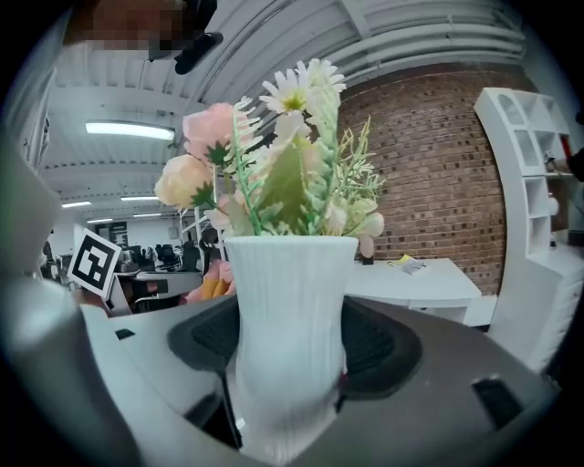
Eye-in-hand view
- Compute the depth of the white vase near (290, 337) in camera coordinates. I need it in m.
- The camera sees the white vase near (290, 337) at a depth of 0.058 m.
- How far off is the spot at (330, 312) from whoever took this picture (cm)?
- From where the picture was taken, the spot at (330, 312) is about 6.4 cm away.
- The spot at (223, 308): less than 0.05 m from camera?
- no
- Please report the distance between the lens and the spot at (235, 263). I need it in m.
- The depth of the spot at (235, 263) is 0.062 m.
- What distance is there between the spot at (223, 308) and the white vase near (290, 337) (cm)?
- The Euclidean distance from the spot at (223, 308) to the white vase near (290, 337) measures 3.8 cm.
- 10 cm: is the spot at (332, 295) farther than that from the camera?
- no
